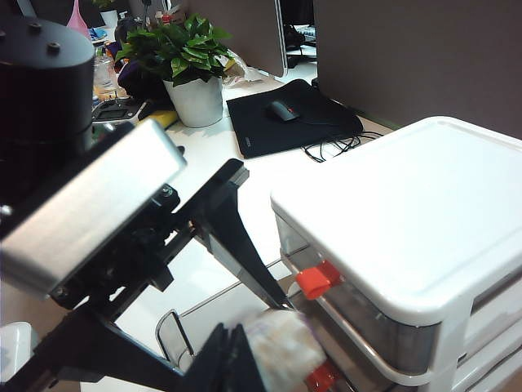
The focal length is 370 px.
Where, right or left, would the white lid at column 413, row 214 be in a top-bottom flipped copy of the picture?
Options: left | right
right
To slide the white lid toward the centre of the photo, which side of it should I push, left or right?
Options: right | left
right
